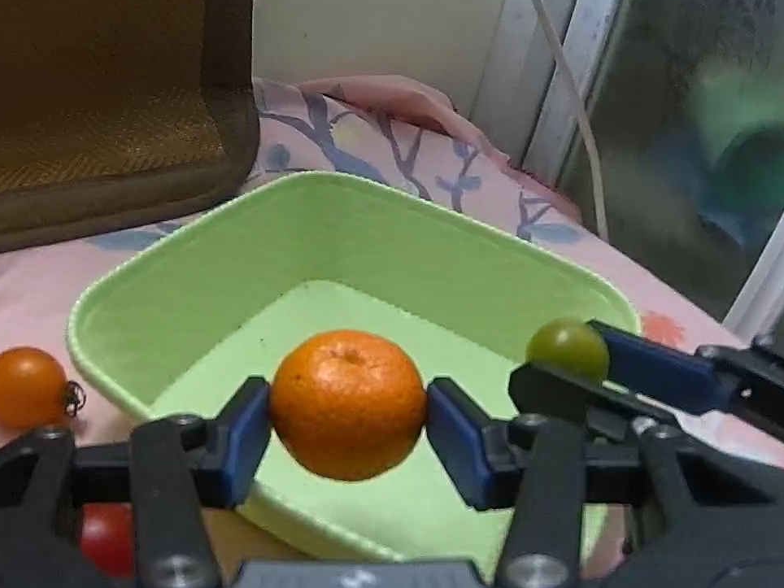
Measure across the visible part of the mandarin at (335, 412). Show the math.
True size: about 3.6 cm
Opposite edges: (285, 447), (412, 362)
Size in pixels = sqrt((412 - 285)^2 + (447 - 362)^2) = 153 px
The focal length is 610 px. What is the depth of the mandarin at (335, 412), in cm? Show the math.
Depth = focal length * true size / size in pixels = 610 * 3.6 / 153 = 14.4 cm
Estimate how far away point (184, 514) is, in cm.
7.2
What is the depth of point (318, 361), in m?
0.141
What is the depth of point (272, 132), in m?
0.396
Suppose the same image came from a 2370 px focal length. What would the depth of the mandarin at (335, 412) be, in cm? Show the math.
Depth = focal length * true size / size in pixels = 2370 * 3.6 / 153 = 55.8 cm
